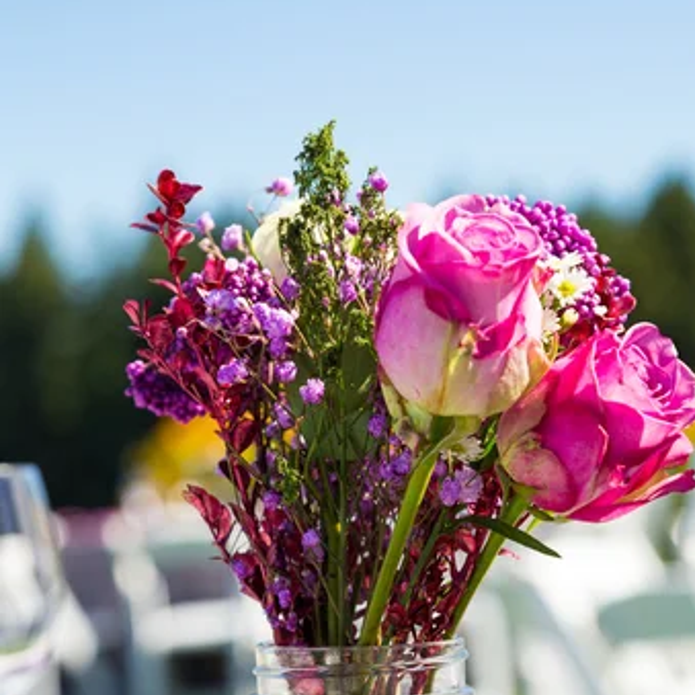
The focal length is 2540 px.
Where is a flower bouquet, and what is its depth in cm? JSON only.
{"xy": [388, 544], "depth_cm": 81.3}
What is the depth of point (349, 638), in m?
0.820
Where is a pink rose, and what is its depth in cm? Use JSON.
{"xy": [462, 310], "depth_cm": 74.7}
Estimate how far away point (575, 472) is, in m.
0.772
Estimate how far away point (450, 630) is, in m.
0.831
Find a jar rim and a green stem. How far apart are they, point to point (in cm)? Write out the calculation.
Jar rim: pixel (363, 652), depth ≈ 80.1 cm
Green stem: pixel (398, 544), depth ≈ 79.2 cm
Offset across the image ≈ 3.6 cm
Depth offset = 80.1 − 79.2 = 0.9 cm
Straight-line distance = √(offset across the image² + depth offset²) = √(3.6² + 0.9²) = 3.7 cm
